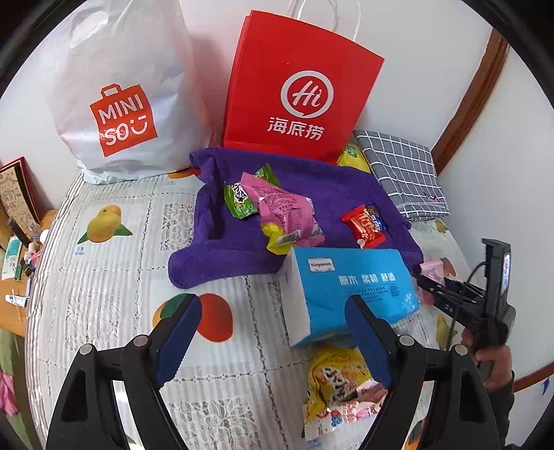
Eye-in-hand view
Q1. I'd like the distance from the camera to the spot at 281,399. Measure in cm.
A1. 16.2 centimeters

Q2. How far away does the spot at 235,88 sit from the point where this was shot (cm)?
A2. 24.4 centimeters

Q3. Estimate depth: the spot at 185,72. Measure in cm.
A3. 18.6 centimeters

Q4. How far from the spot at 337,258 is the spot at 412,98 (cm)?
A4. 53.5 centimeters

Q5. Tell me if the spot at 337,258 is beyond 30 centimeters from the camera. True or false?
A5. false

